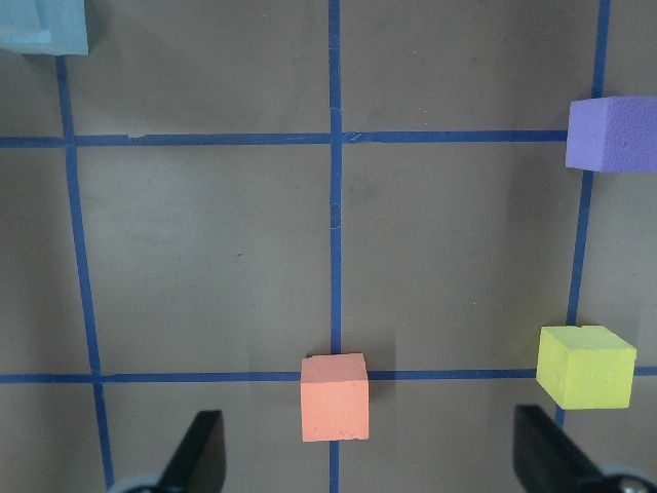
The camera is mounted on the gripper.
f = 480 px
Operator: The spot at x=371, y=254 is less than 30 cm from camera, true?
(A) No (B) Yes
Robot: A
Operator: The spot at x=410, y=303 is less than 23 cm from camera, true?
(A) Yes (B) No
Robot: B
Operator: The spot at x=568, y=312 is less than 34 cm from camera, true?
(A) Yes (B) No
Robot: B
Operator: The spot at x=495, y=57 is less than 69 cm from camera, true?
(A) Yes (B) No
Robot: A
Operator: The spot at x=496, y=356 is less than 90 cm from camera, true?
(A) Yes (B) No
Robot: A
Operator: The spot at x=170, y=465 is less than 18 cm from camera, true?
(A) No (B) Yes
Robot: B
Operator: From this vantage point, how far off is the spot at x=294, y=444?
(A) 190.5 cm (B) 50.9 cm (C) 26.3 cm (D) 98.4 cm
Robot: B
